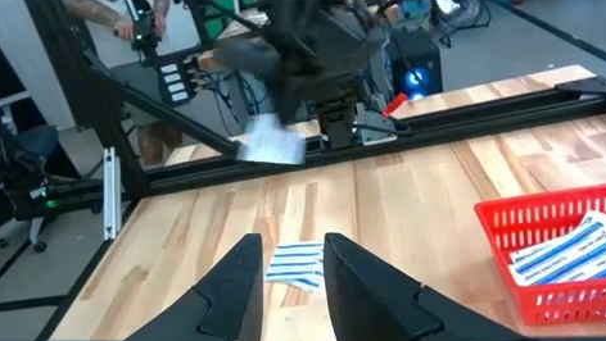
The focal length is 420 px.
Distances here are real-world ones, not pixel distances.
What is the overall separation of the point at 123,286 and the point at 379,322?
527 millimetres

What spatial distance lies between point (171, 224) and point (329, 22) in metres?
0.399

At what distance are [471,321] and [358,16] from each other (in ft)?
1.173

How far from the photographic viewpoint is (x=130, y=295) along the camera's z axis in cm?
50.2

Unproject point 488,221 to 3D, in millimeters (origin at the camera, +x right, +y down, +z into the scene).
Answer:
(175, 49, 416)

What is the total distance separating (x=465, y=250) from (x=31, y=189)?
75.0cm

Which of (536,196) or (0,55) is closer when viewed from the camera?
(536,196)

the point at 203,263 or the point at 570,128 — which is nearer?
the point at 203,263

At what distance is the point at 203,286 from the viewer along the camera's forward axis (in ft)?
0.242

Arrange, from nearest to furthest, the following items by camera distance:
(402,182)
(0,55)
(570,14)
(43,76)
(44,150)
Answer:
(402,182) → (44,150) → (0,55) → (43,76) → (570,14)

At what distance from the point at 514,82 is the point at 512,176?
11.72 inches

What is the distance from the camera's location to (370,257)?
0.090 metres

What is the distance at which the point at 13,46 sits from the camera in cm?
300.0

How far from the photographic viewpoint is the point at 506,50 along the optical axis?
333.2 cm

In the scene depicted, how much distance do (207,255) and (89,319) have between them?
0.163 m

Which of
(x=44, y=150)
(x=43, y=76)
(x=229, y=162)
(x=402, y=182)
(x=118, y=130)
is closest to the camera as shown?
(x=402, y=182)

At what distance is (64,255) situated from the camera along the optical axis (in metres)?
2.266

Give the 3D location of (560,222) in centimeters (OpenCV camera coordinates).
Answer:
(23.9, 4.9, 41.4)

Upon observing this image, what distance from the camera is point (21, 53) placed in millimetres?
3030

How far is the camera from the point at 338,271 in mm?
91

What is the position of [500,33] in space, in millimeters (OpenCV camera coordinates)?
(1626, -1133, 3682)

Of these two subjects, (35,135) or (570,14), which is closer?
(35,135)

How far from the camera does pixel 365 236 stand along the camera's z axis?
501 millimetres
